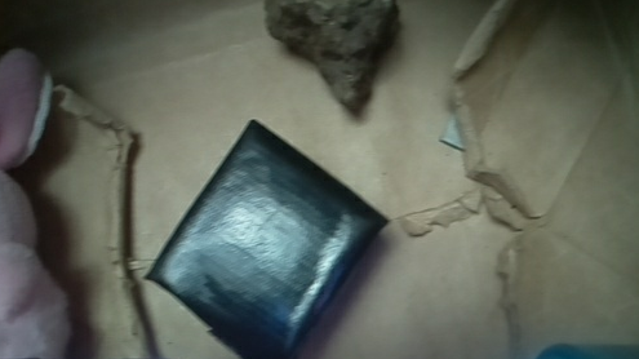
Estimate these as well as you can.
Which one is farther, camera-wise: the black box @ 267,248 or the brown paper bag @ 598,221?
Looks like the brown paper bag.
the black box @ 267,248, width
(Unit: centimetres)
It's about 4.0 cm across.
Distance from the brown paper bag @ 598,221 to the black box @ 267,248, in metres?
roughly 0.094 m
